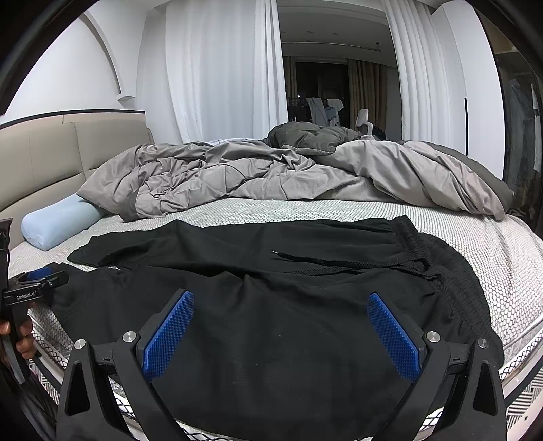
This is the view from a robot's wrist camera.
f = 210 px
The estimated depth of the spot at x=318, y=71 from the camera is 131.9 inches.
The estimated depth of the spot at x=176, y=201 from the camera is 29.2 inches.
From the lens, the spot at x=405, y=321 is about 3.0 inches away.
